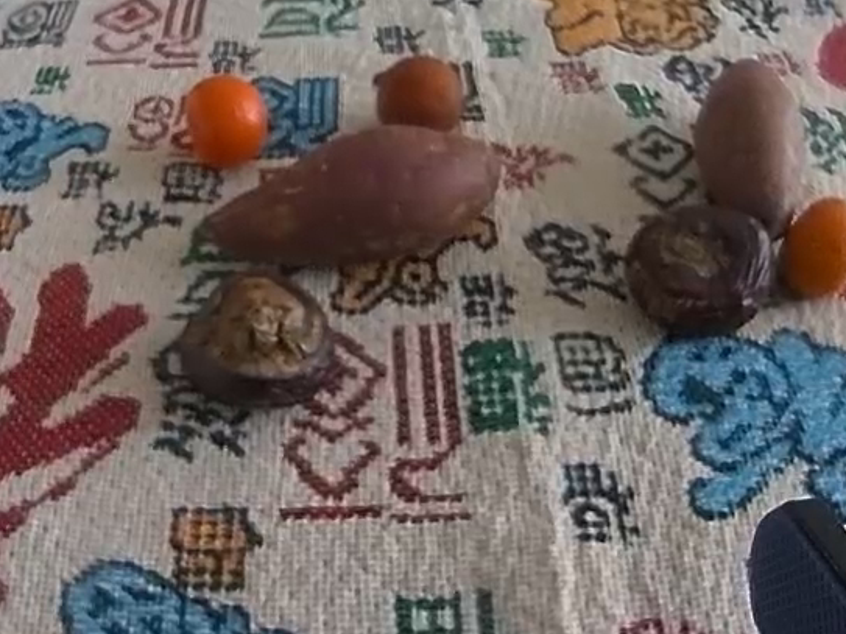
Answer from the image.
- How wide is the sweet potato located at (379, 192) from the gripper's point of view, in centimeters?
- 3.8 cm
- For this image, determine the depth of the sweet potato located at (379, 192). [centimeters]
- 28.3 cm
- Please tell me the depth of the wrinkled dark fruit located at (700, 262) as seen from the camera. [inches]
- 10.6 in
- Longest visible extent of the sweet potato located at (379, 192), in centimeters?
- 8.8 cm
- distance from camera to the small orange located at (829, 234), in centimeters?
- 27.0 cm
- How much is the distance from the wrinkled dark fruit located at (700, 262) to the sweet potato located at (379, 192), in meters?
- 0.097 m
